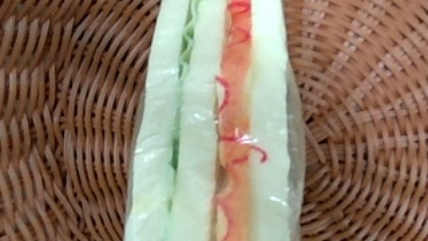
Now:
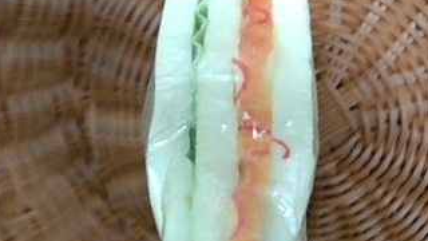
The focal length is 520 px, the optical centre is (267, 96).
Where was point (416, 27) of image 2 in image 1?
[384, 67]
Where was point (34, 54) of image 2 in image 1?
[11, 82]
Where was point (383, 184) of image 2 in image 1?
[349, 214]
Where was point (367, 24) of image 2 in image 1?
[337, 63]
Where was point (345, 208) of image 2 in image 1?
[313, 236]
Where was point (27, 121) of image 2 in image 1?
[3, 147]
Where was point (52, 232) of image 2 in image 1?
out of view
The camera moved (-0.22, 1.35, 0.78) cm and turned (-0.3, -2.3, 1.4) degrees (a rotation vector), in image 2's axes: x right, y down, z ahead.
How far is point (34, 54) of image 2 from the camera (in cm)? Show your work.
Same point in image 1: (11, 82)
Lens distortion: small
With the camera's turn undone = (11, 82) rotated by (0.3, 2.3, -1.4) degrees = (36, 85)
Parallax in y = 85 − 54 = 31 px
Pixels from centre = 85 − 96 = -11 px
Depth = (focal length × move down − pixels from centre × move ahead) / parallax = (520 × 1.35 − (-11) × 0.78) / 31 = (702 − (-8.58)) / 31 = 710.58 / 31 = 22.9 cm
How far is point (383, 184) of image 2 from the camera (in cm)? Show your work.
Same point in image 1: (349, 214)
Lens distortion: small
With the camera's turn undone = (349, 214) rotated by (0.3, 2.3, -1.4) degrees = (373, 210)
Parallax in y = 210 − 184 = 26 px
Pixels from centre = 210 − 96 = 114 px
Depth = (focal length × move down − pixels from centre × move ahead) / parallax = (520 × 1.35 − 114 × 0.78) / 26 = (702 − 88.92) / 26 = 613.08 / 26 = 23.6 cm
